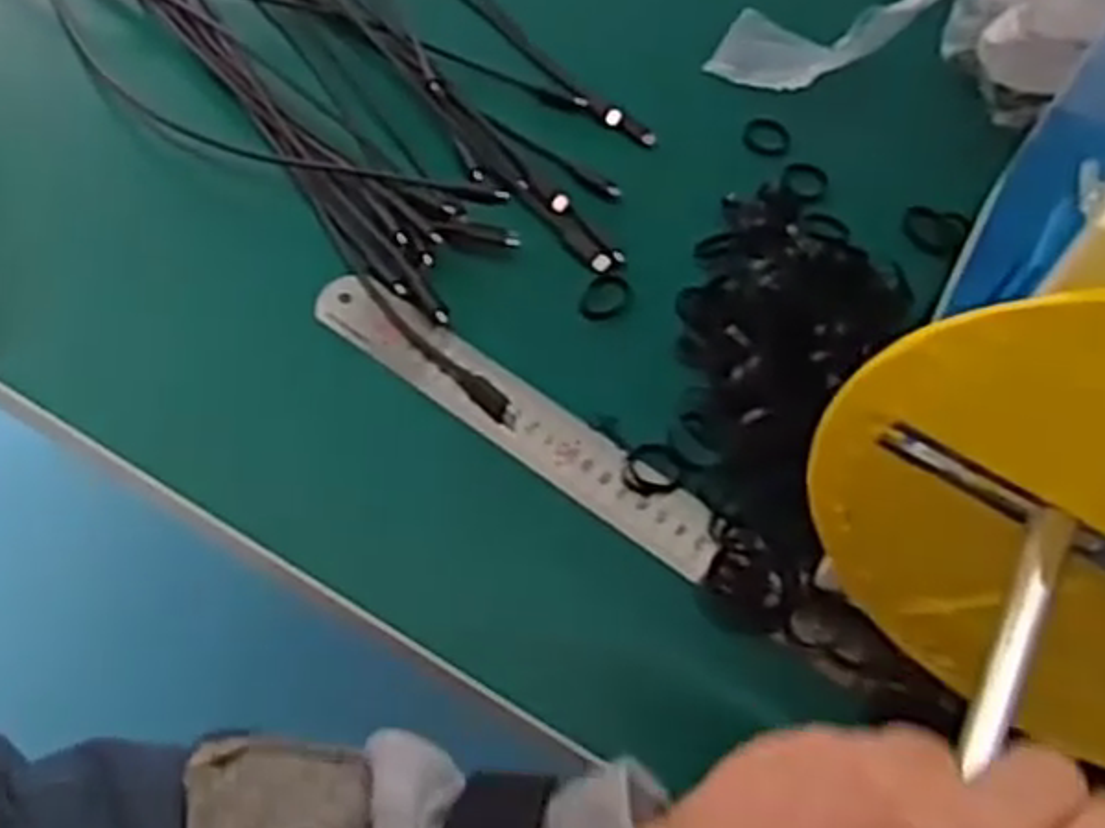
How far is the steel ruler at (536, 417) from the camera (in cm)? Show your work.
Edge pixels: (325, 285), (715, 558)
True size: about 21.7 cm
Size in the image = sqrt((715 - 325)^2 + (558 - 285)^2) = 476 px
Focal length: about 1250 px
Distance from the camera = focal length * true size / size in the image = 1250 * 21.7 / 476 = 57.0 cm
